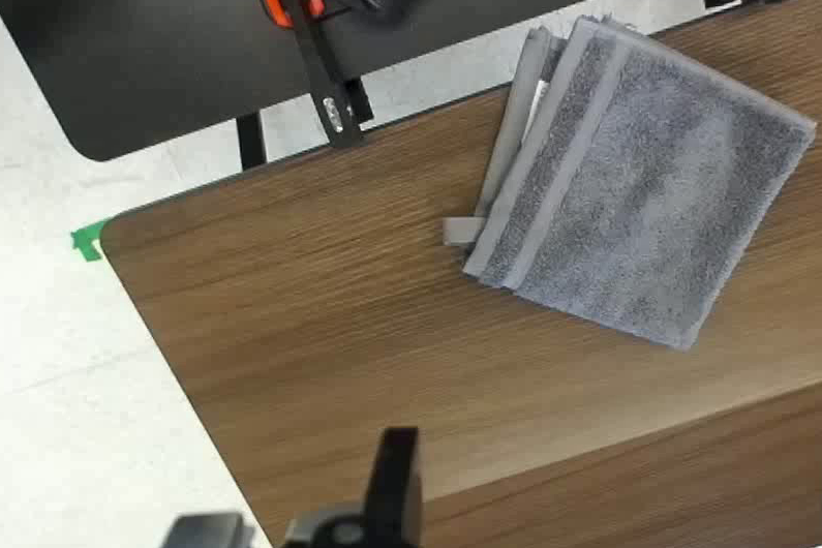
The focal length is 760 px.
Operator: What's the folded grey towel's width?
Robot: Something like 16.8 cm.
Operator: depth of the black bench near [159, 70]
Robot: Estimated at 45.8 cm.
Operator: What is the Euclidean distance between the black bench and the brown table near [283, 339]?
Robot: About 18.4 cm apart.
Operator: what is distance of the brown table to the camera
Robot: It's 53.3 cm away.
